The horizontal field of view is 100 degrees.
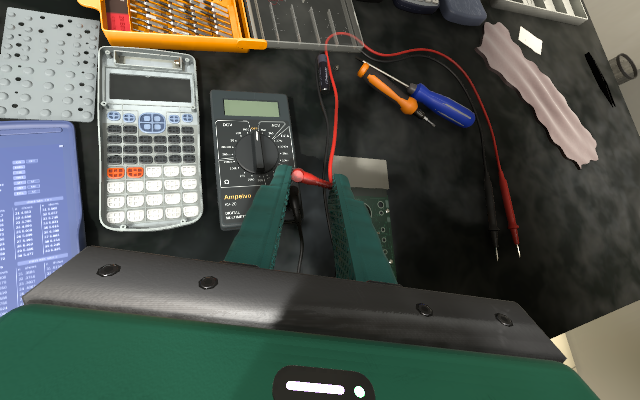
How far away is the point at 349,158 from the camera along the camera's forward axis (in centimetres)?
28.3

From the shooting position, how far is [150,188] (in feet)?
0.709

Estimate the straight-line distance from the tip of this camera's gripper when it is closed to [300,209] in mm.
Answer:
32

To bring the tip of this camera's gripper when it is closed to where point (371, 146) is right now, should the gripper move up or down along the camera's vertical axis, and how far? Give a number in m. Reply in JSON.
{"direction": "up", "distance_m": 0.047}

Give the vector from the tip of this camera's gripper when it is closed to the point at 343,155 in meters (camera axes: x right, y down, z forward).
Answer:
(0.032, -0.035, 0.077)

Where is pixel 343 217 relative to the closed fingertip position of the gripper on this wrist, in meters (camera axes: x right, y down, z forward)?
(0.019, 0.022, -0.067)

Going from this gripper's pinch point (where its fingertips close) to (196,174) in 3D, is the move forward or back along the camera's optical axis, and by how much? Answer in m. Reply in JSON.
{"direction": "forward", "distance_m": 0.022}

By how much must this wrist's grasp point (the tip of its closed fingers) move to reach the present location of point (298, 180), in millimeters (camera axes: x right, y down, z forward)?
(-8, -2, -13)

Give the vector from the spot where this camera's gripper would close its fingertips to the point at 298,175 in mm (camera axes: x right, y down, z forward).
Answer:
(-8, -5, -14)

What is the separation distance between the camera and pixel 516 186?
361 millimetres

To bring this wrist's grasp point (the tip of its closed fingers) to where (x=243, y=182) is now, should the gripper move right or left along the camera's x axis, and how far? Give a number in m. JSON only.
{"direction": "left", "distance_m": 0.055}

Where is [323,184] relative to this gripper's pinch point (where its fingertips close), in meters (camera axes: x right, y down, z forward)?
(0.010, 0.001, -0.010)

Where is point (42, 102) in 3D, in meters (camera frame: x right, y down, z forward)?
(-0.214, -0.075, 0.208)

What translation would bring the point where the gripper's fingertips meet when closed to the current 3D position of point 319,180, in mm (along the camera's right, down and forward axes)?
(7, -2, -9)

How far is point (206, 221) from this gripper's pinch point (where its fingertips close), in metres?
0.095

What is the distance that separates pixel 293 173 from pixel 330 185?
2.8cm

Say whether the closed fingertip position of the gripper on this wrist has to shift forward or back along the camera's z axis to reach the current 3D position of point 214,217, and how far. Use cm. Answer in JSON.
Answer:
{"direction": "forward", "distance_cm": 2.2}

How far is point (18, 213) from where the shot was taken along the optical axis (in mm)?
187
